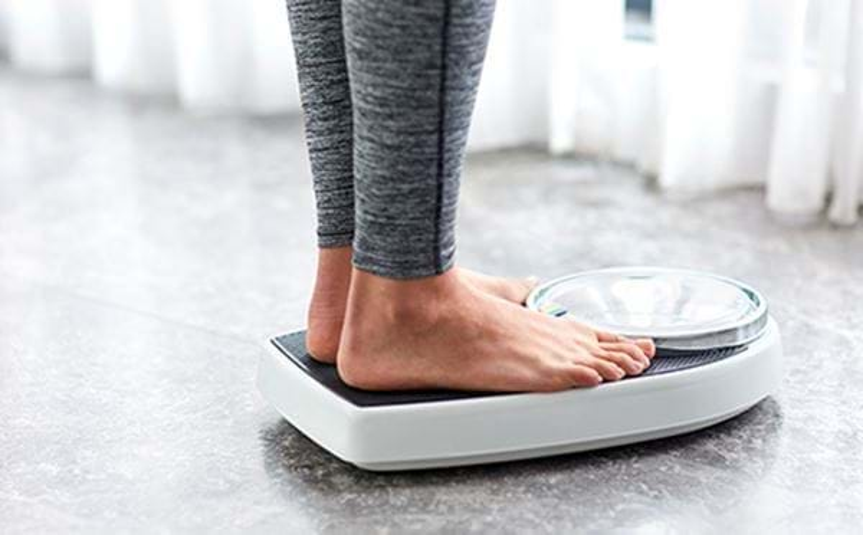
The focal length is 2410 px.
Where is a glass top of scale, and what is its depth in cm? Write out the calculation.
Pixel: (659, 305)
Endpoints: (532, 294), (765, 317)
Size in the image = √((765 − 532)² + (317 − 294)²) = 234 px
Real size ≈ 19.4 cm
Depth = focal length × real size / size in the image = 2410 × 19.4 / 234 = 199.8 cm
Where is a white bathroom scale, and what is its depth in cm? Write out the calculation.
Pixel: (555, 423)
Endpoints: (297, 427), (780, 341)
Size in the image = √((780 − 297)² + (427 − 341)²) = 491 px
Real size ≈ 38.2 cm
Depth = focal length × real size / size in the image = 2410 × 38.2 / 491 = 187.5 cm
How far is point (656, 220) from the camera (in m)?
2.469
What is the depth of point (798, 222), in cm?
244.0
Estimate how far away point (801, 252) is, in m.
2.350
